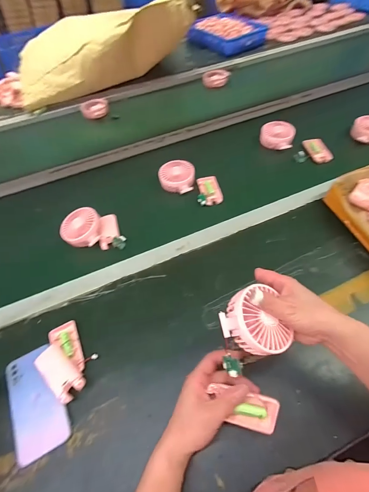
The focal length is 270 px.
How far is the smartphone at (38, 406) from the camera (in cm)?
42.4
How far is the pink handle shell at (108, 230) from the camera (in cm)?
61.6
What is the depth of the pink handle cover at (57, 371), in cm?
43.1
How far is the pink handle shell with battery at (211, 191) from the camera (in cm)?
67.8
